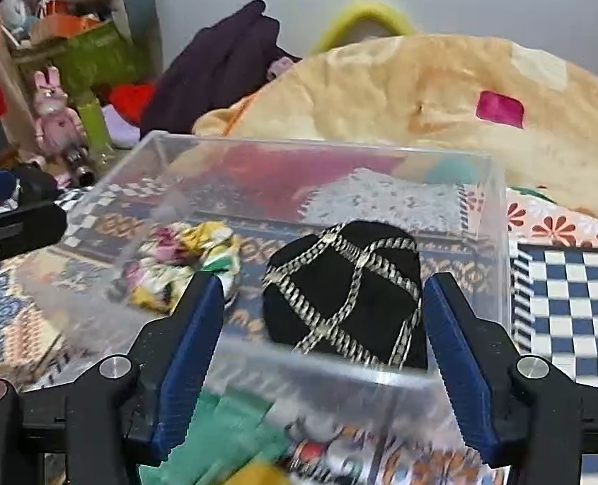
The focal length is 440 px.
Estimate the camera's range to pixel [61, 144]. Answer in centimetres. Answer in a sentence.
Relative to the camera, pixel [61, 144] sits at a depth of 103.5 centimeters.
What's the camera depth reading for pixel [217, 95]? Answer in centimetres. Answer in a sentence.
The depth of pixel [217, 95] is 85.0 centimeters.
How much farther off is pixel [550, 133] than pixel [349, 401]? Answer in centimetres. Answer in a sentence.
Pixel [550, 133] sits deeper in the scene than pixel [349, 401], by 43.5 centimeters.
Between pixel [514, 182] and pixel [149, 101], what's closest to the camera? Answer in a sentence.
In the depth comparison of pixel [514, 182] and pixel [149, 101], the closer one is pixel [514, 182].
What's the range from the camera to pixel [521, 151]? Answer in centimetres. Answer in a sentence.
Pixel [521, 151] sits 56.2 centimeters from the camera.
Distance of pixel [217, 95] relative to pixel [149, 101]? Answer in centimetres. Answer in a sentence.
The vector from pixel [149, 101] to pixel [217, 95] has a length of 18.3 centimeters.
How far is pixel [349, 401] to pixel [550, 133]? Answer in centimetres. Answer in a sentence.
A straight line from pixel [349, 401] to pixel [550, 133] would be 63.1 centimeters long.
